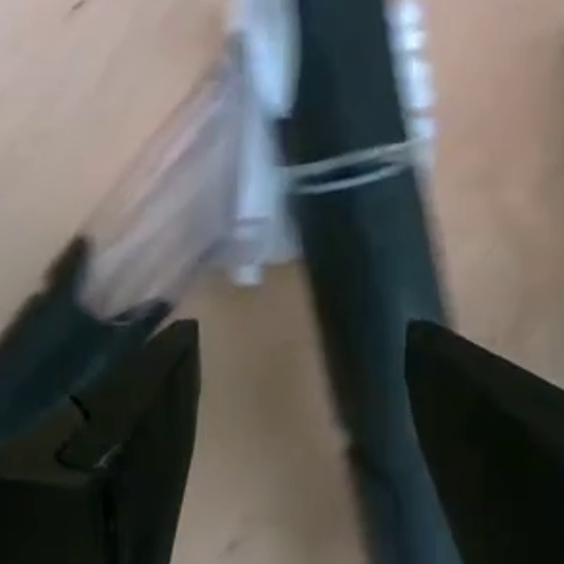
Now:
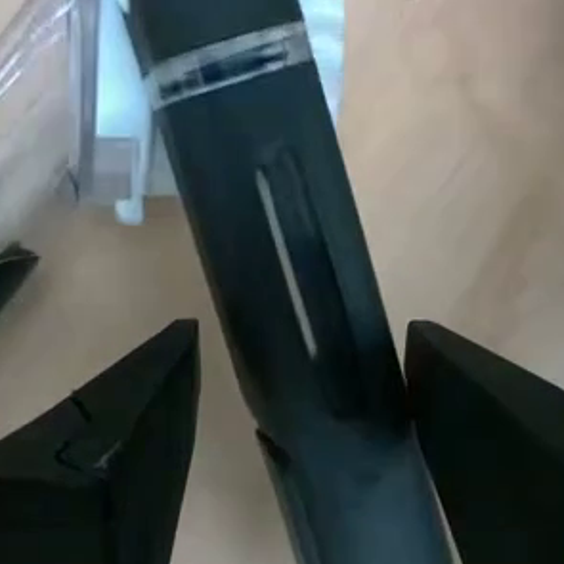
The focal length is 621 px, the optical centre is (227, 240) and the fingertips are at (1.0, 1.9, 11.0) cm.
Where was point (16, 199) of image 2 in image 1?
[166, 261]
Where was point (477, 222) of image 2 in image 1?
[500, 301]
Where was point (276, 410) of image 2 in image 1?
[370, 433]
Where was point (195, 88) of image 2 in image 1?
[328, 184]
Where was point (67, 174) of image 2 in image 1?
[209, 244]
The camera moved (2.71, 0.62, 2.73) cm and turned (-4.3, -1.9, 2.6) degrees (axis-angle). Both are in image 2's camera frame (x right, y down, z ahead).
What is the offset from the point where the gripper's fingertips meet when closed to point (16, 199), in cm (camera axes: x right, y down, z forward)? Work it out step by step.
Same point in image 1: (166, 261)
Lens distortion: small
Without the rotation = (166, 261) rotated by (4.3, 1.9, -2.6) degrees = (187, 217)
Disparity in x = 187 - 16 = 171 px
Pixels from centre = 187 - 227 = -40 px
Depth = (focal length * move right - pixels from centre * move ahead) / disparity = (621 * 2.71 - (-40) * 2.73) / 171 = (1682.91 - (-109.2)) / 171 = 1792.11 / 171 = 10.5 cm
Right of the camera = (x - centre x) * depth / focal length = (16 - 227) * 10.5 / 621 = -3.6 cm
Down from the camera = (y - centre y) * depth / focal length = (199 - 240) * 10.5 / 621 = -0.7 cm
From the fingertips = (right, down, depth) - fingertips = (-3.6, -0.7, 10.5) - (1.0, 1.9, 11.0) = (-4.6, -2.6, -0.5) cm
Between the fingers? no
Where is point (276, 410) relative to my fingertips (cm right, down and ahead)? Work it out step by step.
Same point in image 1: (370, 433)
Lens distortion: small
Without the rotation = (370, 433) rotated by (4.3, 1.9, -2.6) degrees = (396, 377)
Disparity in x = 396 - 276 = 120 px
Pixels from centre = 396 - 227 = 169 px
Depth = (focal length * move right - pixels from centre * move ahead) / disparity = (621 * 2.71 - 169 * 2.73) / 120 = (1682.91 - 461.37) / 120 = 1221.54 / 120 = 10.2 cm
Right of the camera = (x - centre x) * depth / focal length = (276 - 227) * 10.2 / 621 = 0.8 cm
Down from the camera = (y - centre y) * depth / focal length = (410 - 240) * 10.2 / 621 = 2.8 cm
From the fingertips = (right, down, depth) - fingertips = (0.8, 2.8, 10.2) - (1.0, 1.9, 11.0) = (-0.2, 0.9, -0.8) cm
Between the fingers? yes
